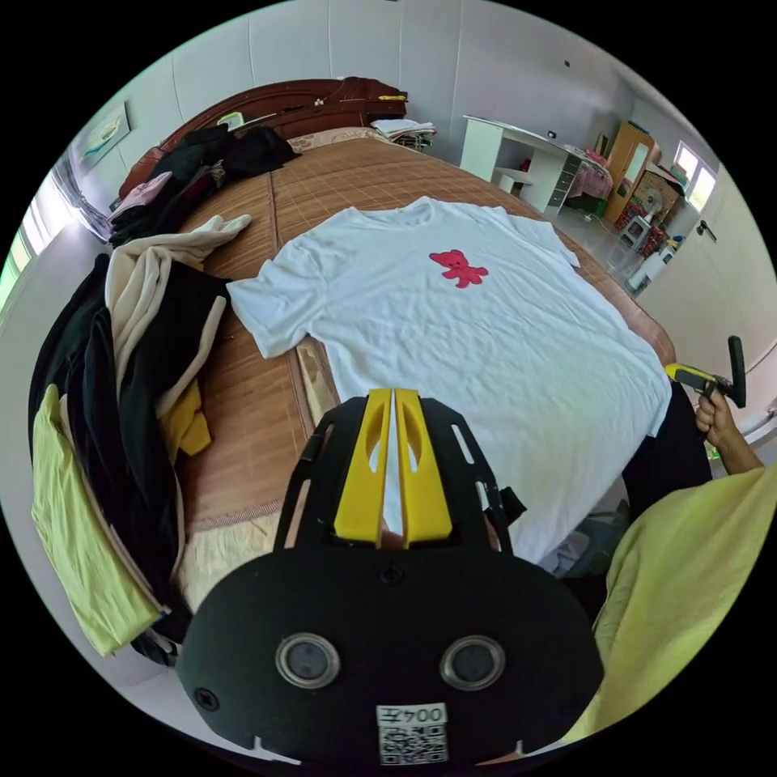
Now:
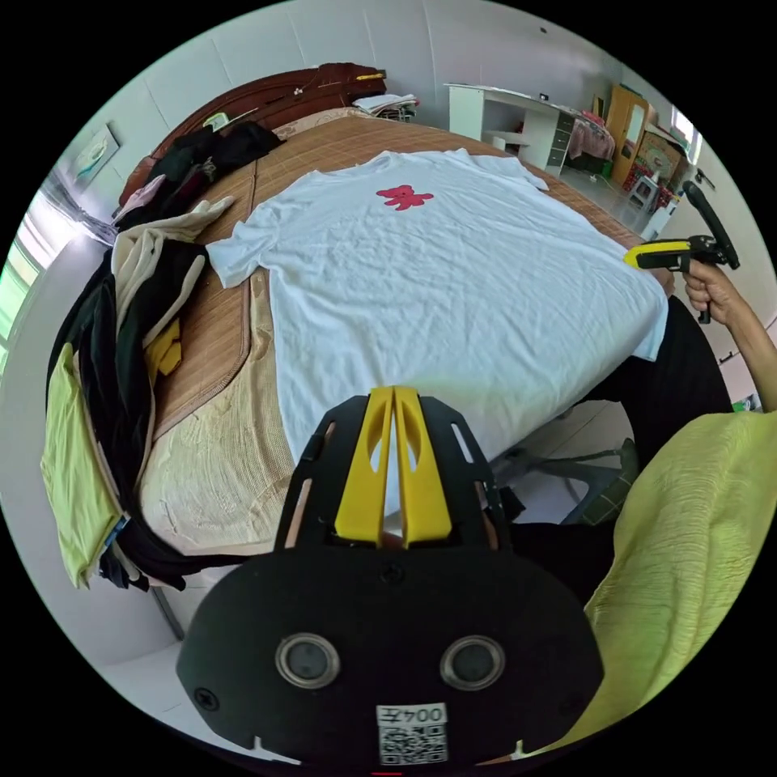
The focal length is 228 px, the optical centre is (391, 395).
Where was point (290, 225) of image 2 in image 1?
[338, 281]
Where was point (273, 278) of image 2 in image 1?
[334, 359]
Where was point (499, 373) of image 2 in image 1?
[566, 493]
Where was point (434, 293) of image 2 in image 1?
[515, 412]
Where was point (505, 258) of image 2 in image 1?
[563, 367]
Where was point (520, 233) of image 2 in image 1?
[568, 331]
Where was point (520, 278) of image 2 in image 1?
[576, 393]
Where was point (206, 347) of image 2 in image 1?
[250, 434]
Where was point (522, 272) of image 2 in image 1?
[577, 385]
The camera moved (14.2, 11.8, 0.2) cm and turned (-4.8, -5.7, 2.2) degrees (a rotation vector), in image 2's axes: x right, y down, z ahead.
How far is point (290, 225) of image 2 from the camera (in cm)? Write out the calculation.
In image 1: (338, 281)
Lens distortion: too large to triangulate
Estimated depth: about 37.4 cm
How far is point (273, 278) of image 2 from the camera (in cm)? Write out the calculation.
In image 1: (334, 359)
Lens distortion: too large to triangulate
Estimated depth: about 31.7 cm
